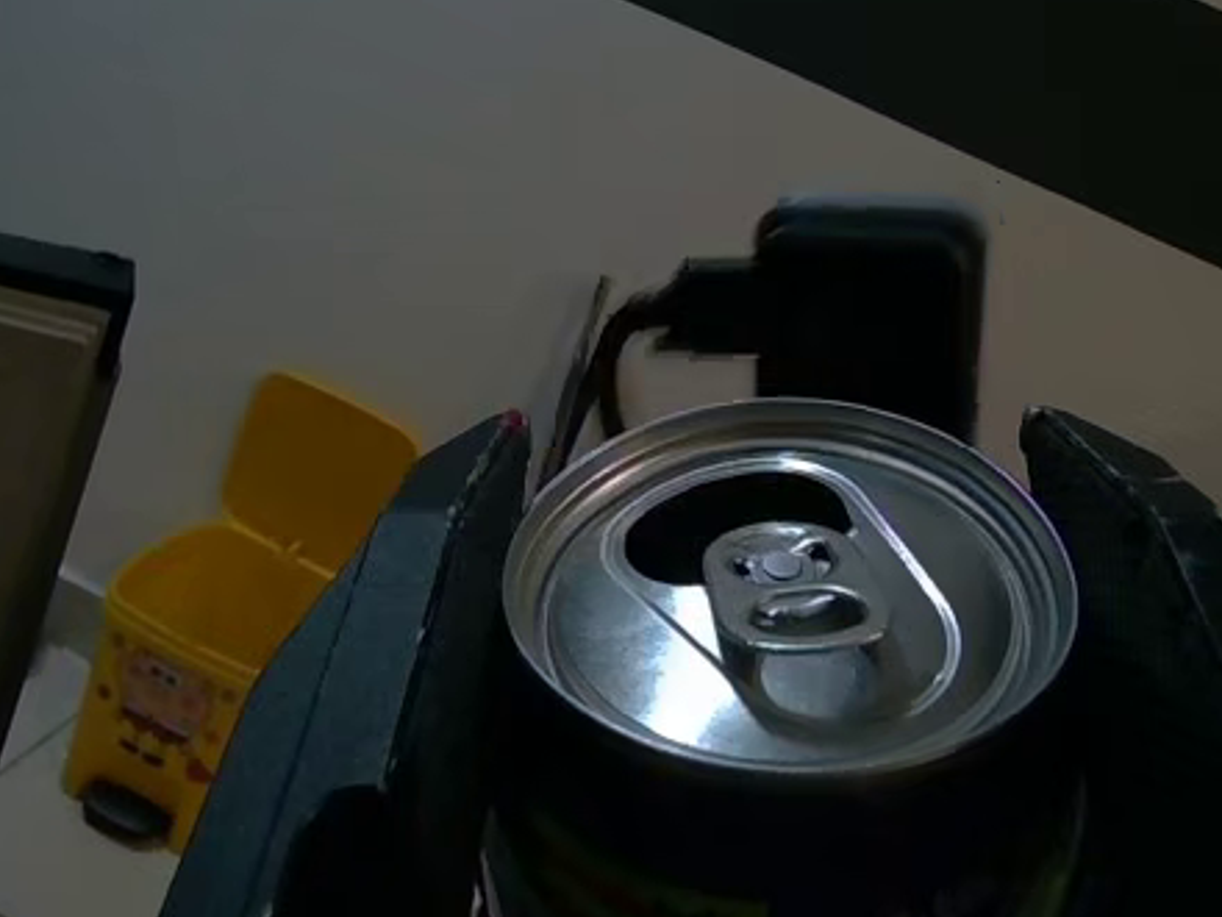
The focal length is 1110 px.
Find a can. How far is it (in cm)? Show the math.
Pixel: (790, 757)
Edge pixels: (512, 690), (1056, 690)
Size in pixels = 1056 - 512 = 544 px
Physical size ≈ 3.9 cm
Distance = focal length * physical size / size in pixels = 1110 * 3.9 / 544 = 8.0 cm
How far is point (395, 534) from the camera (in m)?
0.087
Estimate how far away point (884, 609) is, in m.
0.083
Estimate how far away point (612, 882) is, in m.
0.079
